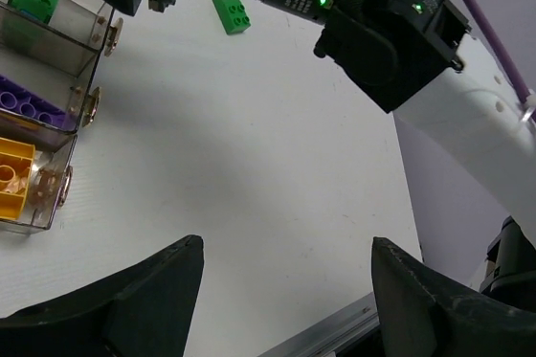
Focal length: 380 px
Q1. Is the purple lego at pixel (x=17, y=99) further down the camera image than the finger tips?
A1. No.

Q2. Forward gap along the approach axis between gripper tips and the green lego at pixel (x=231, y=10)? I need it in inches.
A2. 16.8 in in the pointing direction.

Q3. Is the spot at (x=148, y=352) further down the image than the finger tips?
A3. Yes.

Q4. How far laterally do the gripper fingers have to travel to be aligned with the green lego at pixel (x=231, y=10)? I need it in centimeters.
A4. Roughly 8.7 cm left.

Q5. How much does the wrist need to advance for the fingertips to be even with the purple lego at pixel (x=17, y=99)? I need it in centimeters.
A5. The purple lego at pixel (x=17, y=99): 17.9 cm.

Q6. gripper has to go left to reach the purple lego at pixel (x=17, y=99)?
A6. Yes

